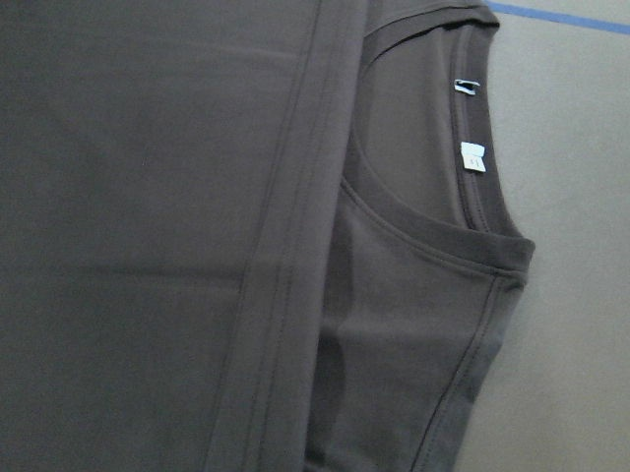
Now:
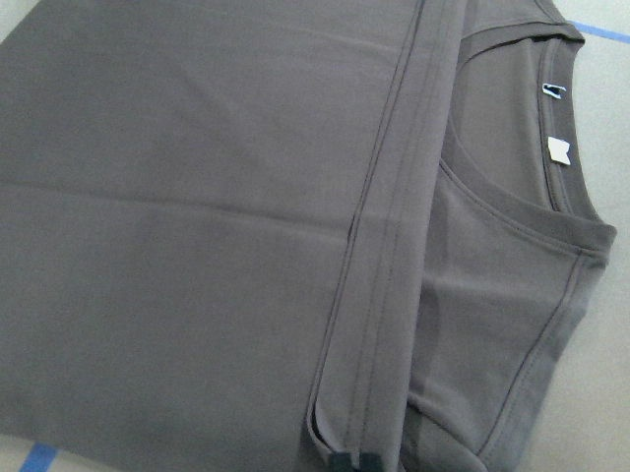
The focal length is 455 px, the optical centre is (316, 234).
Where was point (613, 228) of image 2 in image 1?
[531, 242]
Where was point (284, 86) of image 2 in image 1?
[168, 113]
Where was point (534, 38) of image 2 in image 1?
[445, 27]
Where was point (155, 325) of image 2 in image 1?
[20, 423]
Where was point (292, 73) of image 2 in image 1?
[177, 96]
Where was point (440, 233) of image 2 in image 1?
[344, 269]
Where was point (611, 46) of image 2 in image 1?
[531, 26]
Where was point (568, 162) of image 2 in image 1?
[483, 169]
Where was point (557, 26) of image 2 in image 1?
[470, 9]
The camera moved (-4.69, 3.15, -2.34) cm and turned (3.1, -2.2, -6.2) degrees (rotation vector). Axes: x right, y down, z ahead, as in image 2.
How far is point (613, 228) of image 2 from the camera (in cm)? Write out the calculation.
In image 1: (531, 242)
Lens distortion: small
Corrected for the turn = (531, 242) rotated by (-3.1, 2.2, 6.2) degrees = (550, 292)
Parallax in y = 292 - 228 = 64 px
Pixels from centre = 292 - 234 = 58 px
Depth = (focal length × move down - pixels from centre × move ahead) / parallax = (455 × 3.15 - 58 × (-2.34)) / 64 = (1433.25 - (-135.72)) / 64 = 1568.97 / 64 = 24.5 cm
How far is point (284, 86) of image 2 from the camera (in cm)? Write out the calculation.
In image 1: (168, 113)
Lens distortion: small
Corrected for the turn = (168, 113) rotated by (-3.1, 2.2, 6.2) degrees = (201, 126)
Parallax in x = 201 - 284 = -83 px
Pixels from centre = 201 - 316 = -115 px
Depth = (focal length × move right - pixels from centre × move ahead) / parallax = (455 × (-4.69) - (-115) × (-2.34)) / (-83) = (-2133.95 - 269.1) / (-83) = -2403.05 / (-83) = 29.0 cm
